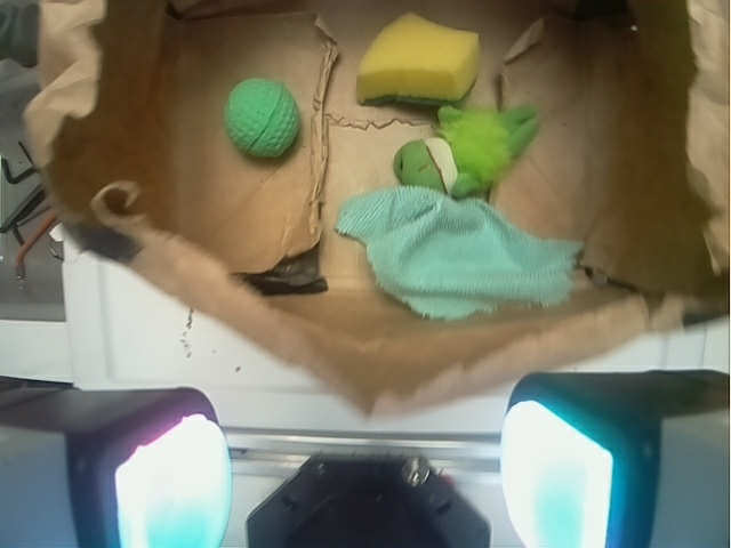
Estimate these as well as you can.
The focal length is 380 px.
Say the depth of pixel (681, 340). [inches] Round it. 9 in.
Say the depth of pixel (286, 38). [inches] Round it. 9 in.
Say the depth of pixel (250, 470). [inches] Round it. 10 in.
Say the depth of pixel (491, 19). [inches] Round it. 9 in.
Say the depth of pixel (248, 48). [inches] Round it. 9 in.
Say the depth of pixel (257, 33). [inches] Round it. 9 in.
depth from camera for pixel (81, 262)
[inches] Round it. 10 in.
Estimate the distance that separates pixel (248, 48) and pixel (681, 340). [inches] Round it. 13 in.
